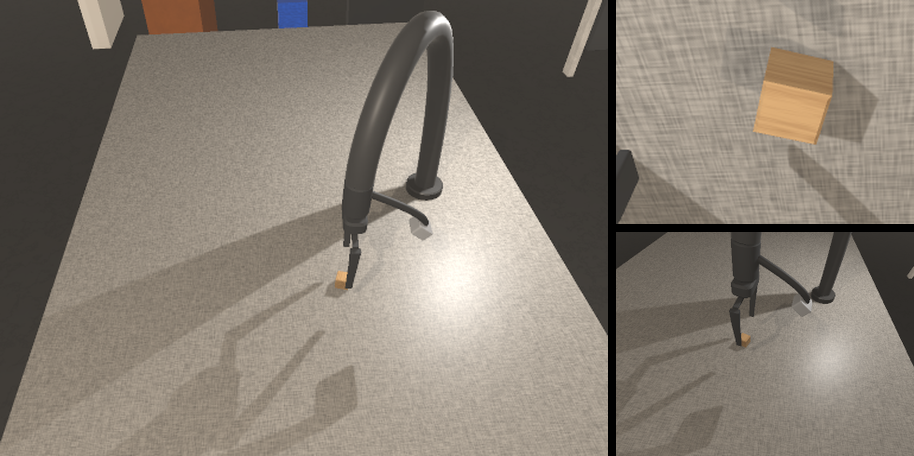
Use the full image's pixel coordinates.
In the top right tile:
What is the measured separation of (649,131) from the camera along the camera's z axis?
24.5cm

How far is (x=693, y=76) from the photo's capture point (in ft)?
0.722

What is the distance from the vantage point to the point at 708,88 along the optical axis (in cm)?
22.4

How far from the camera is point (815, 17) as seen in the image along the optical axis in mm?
193
